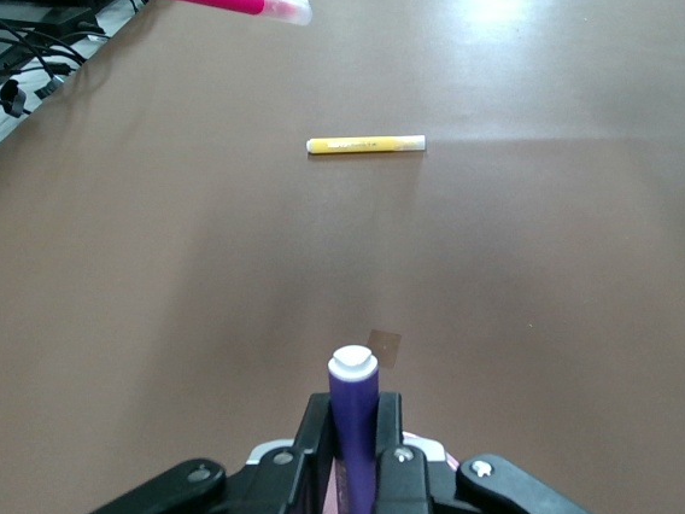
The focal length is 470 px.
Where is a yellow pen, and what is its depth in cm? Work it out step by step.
Location: (350, 142)
Edge pixels: (306, 146), (424, 142)
Size in the image = √((424 − 306)² + (146 − 142)²) = 118 px
Real size ≈ 13.5 cm
Depth = focal length × real size ÷ size in the image = 470 × 13.5 ÷ 118 = 53.8 cm
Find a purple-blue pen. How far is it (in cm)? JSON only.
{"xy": [352, 368], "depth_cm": 14.5}
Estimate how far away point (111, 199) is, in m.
0.481
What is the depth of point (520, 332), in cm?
35.6
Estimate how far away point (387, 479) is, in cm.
10.7
